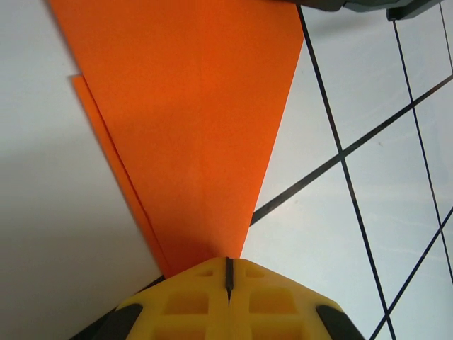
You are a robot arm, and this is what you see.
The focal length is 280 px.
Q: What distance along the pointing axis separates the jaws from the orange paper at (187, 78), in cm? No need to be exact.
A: 3 cm
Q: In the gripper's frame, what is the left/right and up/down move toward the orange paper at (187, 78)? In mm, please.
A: 14 mm left and 59 mm up
